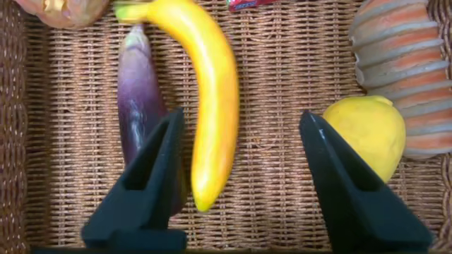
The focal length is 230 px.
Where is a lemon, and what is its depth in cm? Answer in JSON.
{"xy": [367, 134], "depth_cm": 15.1}
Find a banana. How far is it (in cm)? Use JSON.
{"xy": [211, 106], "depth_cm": 16.9}
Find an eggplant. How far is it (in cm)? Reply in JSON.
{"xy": [141, 92], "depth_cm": 16.7}
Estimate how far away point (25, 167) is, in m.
0.199
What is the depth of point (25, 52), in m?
0.203
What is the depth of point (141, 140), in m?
0.164
